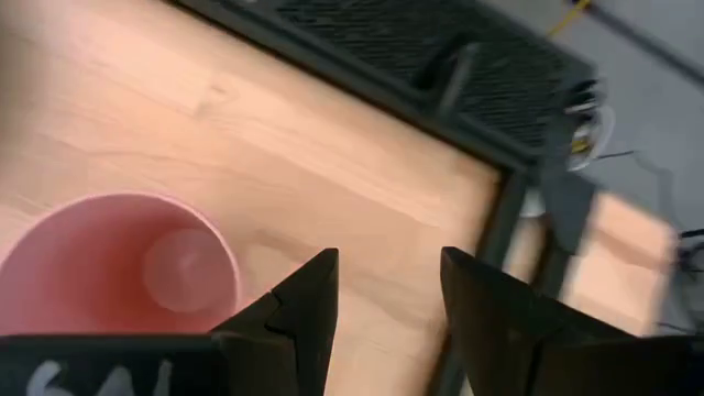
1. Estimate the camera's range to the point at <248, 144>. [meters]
0.238
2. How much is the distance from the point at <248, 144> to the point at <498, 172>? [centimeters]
18.9
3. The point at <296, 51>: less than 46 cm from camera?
Yes.
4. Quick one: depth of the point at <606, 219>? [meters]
0.288
